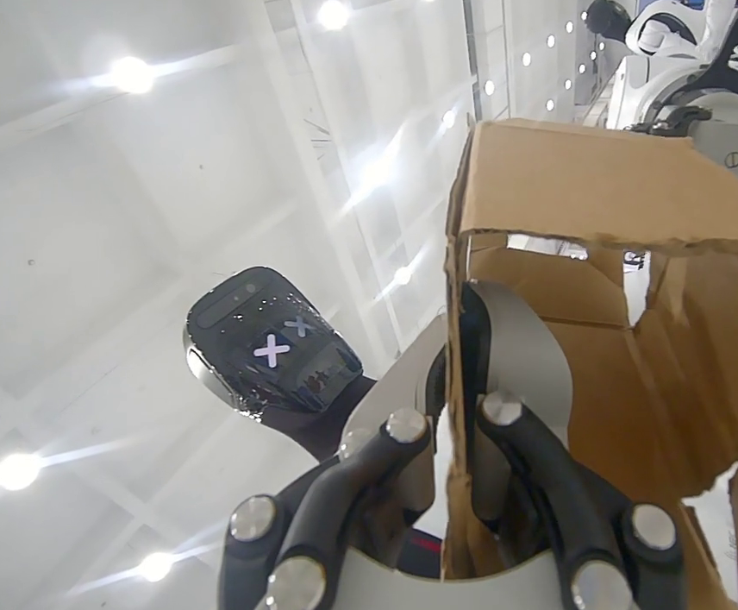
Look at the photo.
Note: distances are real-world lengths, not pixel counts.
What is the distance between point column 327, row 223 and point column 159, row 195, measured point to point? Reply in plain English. From point column 327, row 223 to point column 159, row 195 it is 1.52 metres.
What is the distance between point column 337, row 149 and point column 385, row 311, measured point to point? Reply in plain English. From point column 337, row 149 to point column 385, row 311 it is 1.96 metres.
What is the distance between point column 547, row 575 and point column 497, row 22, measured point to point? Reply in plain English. From point column 547, row 575 to point column 497, row 22 it is 7.28 metres.
